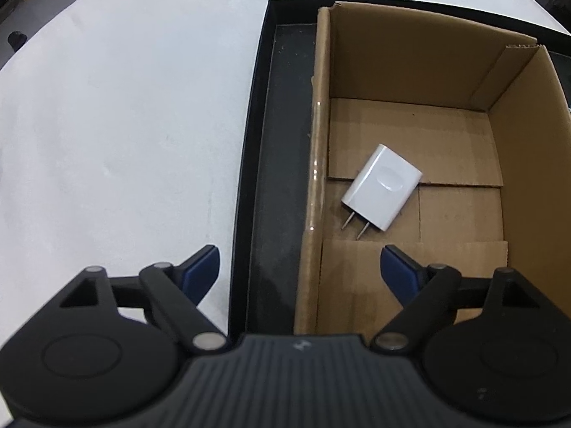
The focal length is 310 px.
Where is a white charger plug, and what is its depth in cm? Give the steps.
Location: (385, 182)
Edges: (354, 180), (398, 212)
Apparent span = sqrt((398 - 354)**2 + (212 - 180)**2) = 54 px
Physical span ~ 3.4 cm
Depth = focal length * physical span / apparent span = 310 * 3.4 / 54 = 19.5 cm
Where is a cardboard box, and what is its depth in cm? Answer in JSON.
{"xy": [467, 99], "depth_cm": 21.0}
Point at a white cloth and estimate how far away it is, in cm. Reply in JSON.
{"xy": [110, 129], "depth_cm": 26.6}
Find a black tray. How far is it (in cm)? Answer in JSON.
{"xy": [275, 154], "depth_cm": 23.4}
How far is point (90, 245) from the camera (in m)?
0.224
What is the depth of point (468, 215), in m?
0.196
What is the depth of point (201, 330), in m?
0.063
